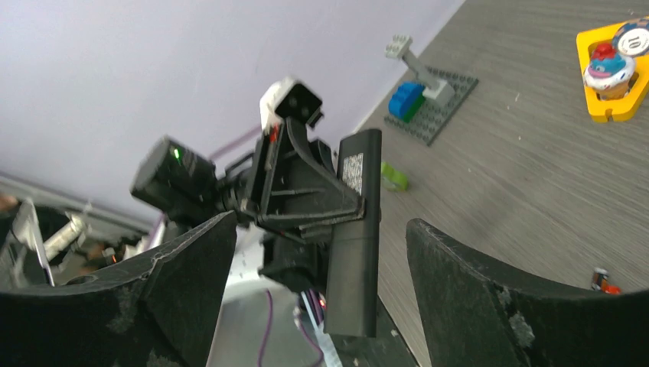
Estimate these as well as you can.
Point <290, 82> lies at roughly 326 mm from the camera.
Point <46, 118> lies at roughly 553 mm from the camera.
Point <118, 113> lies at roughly 585 mm from the camera.
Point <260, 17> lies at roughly 577 mm from the camera.
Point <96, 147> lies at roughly 603 mm from the camera.
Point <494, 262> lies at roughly 92 mm from the camera.
